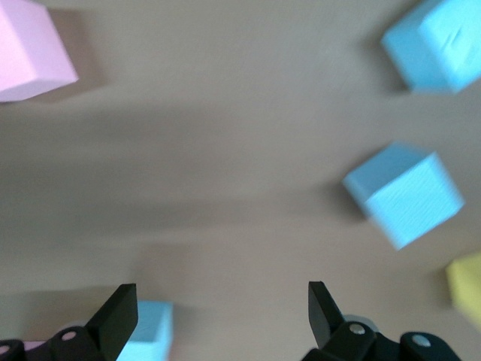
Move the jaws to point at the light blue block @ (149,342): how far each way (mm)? 82 millimetres to the left and 116 millimetres down
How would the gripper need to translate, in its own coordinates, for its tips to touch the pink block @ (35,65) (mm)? 142 millimetres to the left, 139 millimetres up and 67 millimetres forward
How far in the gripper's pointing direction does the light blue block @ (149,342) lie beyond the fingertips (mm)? about 115 millimetres
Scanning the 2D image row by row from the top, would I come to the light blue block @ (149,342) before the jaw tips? no
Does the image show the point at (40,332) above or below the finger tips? below
